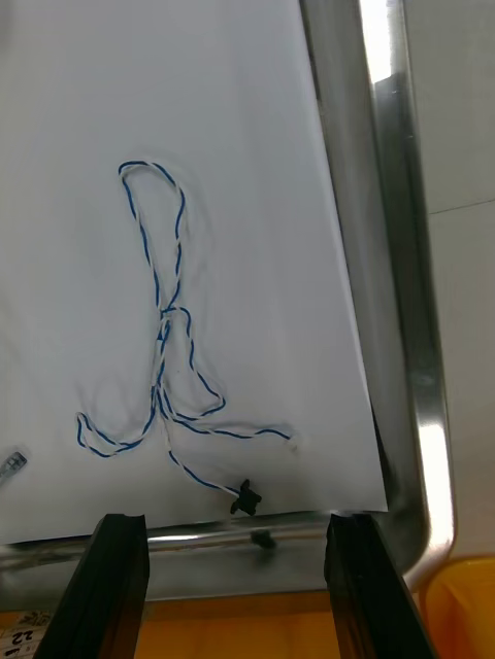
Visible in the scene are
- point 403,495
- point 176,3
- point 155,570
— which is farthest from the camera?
point 155,570

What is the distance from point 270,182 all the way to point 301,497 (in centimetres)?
13.5

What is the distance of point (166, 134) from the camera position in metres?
0.148

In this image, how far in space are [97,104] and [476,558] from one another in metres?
0.249

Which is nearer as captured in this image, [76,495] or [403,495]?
[403,495]

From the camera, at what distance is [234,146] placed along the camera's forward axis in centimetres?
14.6

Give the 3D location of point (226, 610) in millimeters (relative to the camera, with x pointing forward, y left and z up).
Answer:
(167, 5, -117)

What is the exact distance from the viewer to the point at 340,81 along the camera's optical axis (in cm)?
12.6

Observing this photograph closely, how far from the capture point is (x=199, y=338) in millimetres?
167

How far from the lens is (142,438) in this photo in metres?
0.183

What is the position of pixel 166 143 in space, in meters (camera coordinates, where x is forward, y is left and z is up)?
(0.148, 0.026, 0.068)

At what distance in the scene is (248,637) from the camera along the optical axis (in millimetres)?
160

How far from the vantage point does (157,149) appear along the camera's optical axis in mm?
149

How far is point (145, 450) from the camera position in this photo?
18.5 centimetres

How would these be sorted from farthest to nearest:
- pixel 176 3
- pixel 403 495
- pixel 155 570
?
pixel 155 570
pixel 403 495
pixel 176 3

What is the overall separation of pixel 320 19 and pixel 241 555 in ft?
0.682

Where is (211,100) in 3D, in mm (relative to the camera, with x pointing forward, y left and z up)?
(143, 10, 81)

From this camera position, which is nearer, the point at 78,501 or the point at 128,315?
the point at 128,315

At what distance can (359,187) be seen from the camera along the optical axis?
133 millimetres

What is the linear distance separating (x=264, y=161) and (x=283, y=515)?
0.151 m

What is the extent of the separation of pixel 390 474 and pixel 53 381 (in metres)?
0.151

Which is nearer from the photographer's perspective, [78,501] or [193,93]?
[193,93]

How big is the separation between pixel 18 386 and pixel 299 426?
12.8 cm
